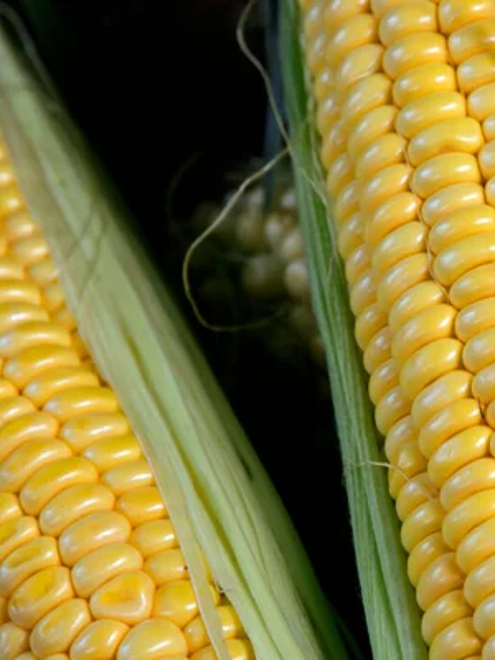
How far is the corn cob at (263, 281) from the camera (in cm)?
41.6
